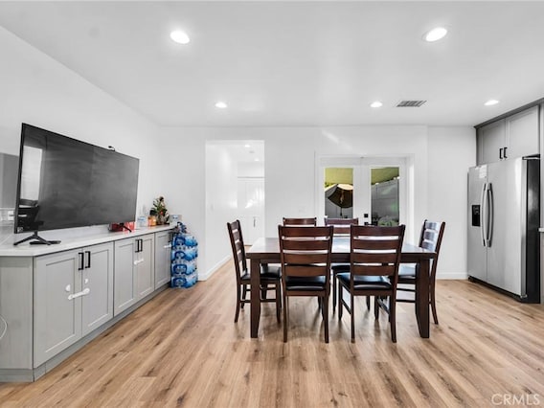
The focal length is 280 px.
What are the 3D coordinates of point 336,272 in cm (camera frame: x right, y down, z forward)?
(70, 74, 301)

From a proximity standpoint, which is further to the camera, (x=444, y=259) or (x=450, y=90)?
(x=444, y=259)

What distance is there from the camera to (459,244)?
4541mm

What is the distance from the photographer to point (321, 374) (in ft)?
6.70

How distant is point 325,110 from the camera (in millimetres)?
3913

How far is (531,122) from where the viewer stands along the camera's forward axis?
360 centimetres

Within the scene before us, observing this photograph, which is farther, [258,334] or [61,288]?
[258,334]

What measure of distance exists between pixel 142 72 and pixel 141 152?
1.59 m

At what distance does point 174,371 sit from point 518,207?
169 inches

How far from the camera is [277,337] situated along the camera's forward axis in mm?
2643

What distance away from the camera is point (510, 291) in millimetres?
3606

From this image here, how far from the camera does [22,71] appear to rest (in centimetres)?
239

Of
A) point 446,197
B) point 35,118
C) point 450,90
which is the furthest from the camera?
point 446,197

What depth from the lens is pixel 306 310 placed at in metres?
3.32

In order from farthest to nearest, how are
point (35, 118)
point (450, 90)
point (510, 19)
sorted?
point (450, 90) → point (35, 118) → point (510, 19)

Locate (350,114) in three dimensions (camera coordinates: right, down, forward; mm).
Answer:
(1144, -1306, 4077)

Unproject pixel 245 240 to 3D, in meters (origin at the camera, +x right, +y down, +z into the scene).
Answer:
(-0.78, 1.11, 8.55)

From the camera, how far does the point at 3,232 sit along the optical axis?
2.20 meters

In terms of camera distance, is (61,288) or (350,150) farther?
(350,150)

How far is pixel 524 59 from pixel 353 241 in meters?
2.29

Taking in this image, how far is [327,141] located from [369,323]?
2.89 meters

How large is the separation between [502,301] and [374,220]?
6.65 feet

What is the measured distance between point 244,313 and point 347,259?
4.80 ft
